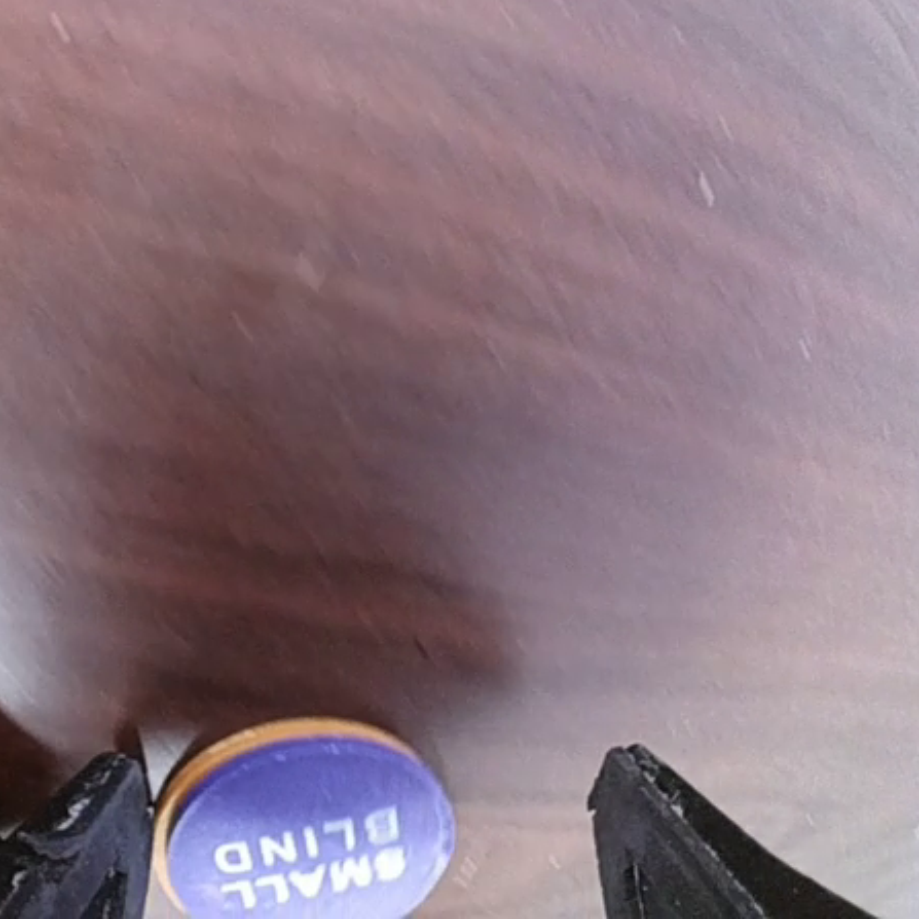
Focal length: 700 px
Operator: State the lateral offset of the purple disc with respect to the gripper tips. (in millimeters) Roughly is fine. Answer in JSON. Count right as positive.
Robot: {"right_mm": -6}
Operator: Please report the up or down distance, in the wrist camera image, between the gripper's pointing line and the purple disc. (in millimeters) Roughly is fine. Answer in JSON. Positive means down.
Robot: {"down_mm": 3}
